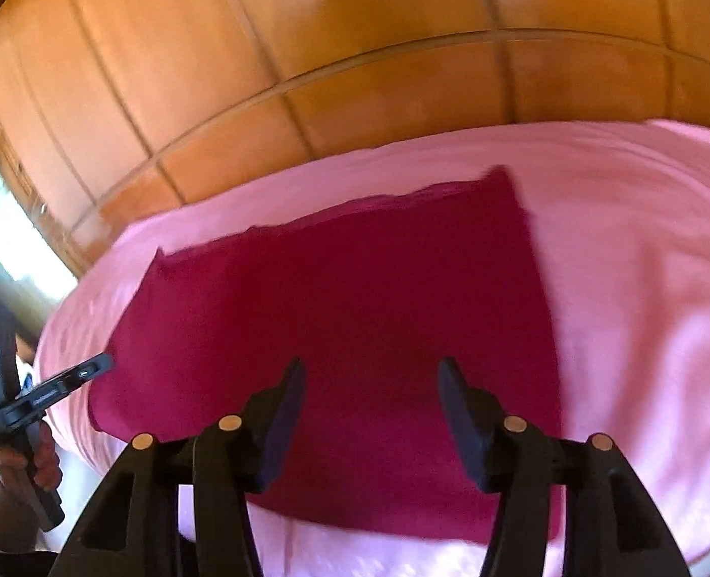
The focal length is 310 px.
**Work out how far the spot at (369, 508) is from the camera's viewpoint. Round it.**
0.12 meters

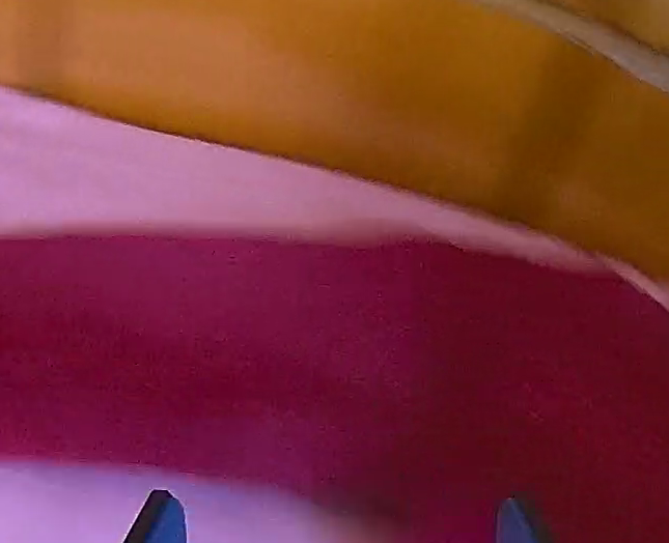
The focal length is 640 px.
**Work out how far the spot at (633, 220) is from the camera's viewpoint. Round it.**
0.46 meters

